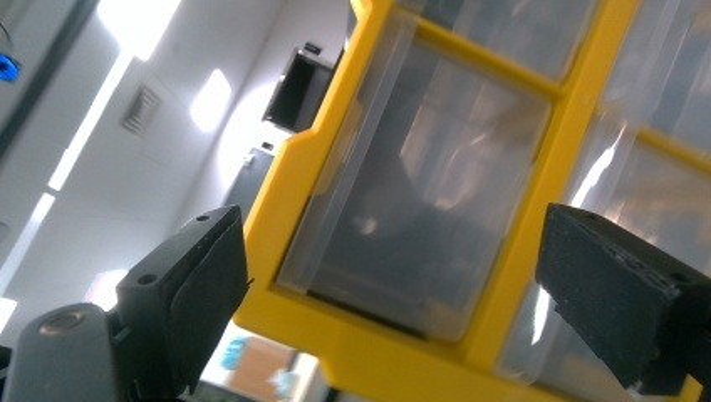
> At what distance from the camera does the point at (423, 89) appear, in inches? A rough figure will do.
Its depth is about 6 in.
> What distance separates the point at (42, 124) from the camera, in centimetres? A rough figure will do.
Somewhere near 190 cm.
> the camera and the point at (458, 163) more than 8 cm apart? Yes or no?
yes
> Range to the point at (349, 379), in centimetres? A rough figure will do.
Approximately 13 cm.
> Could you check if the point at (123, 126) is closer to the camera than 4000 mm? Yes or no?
yes
